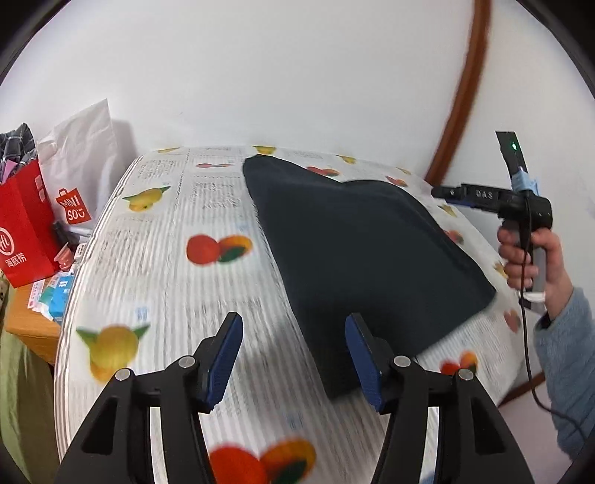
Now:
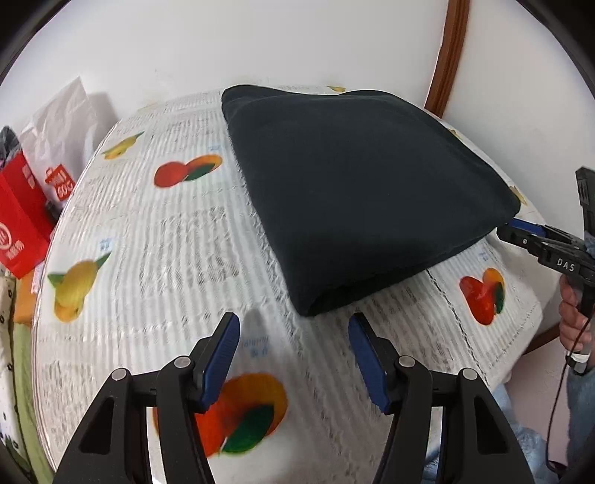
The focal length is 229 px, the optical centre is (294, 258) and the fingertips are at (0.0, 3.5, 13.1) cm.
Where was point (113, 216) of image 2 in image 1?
[147, 284]
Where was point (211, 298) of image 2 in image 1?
[257, 382]
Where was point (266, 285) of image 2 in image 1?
[300, 375]
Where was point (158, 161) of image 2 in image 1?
[188, 229]
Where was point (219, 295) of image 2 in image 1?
[264, 380]
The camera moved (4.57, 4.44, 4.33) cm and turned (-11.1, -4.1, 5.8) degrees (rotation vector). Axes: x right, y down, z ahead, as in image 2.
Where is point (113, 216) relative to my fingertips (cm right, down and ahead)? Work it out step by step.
In image 1: (147, 284)
Lens distortion: too large to triangulate
Depth ~ 17.9 cm
Right of the camera ~ -18.6 cm
Down from the camera ~ -4.3 cm
From the fingertips = (right, down, depth) - fingertips = (-18.6, -4.3, 17.9) - (0.0, 3.5, 13.1) = (-18.6, -7.8, 4.8) cm
Is that point where the fingertips would close? no
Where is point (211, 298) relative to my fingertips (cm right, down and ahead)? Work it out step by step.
In image 1: (257, 382)
Lens distortion: large, but it mostly cancels out here
Corrected for the turn = (257, 382) rotated by (11.1, 4.1, -5.8) degrees = (285, 331)
Shift in x = 285 - 211 = 74 px
Pixels from centre = 285 - 294 = -9 px
Depth = (focal length * move right - pixels from centre * move ahead) / shift = (229 * 4.57 - (-9) * 4.33) / 74 = (1046.53 - (-38.97)) / 74 = 1085.5 / 74 = 14.7 cm
Right of the camera ~ -5.6 cm
Down from the camera ~ 2.7 cm
From the fingertips = (right, down, depth) - fingertips = (-5.6, 2.7, 14.7) - (0.0, 3.5, 13.1) = (-5.6, -0.8, 1.6) cm
Is that point where the fingertips would close? no
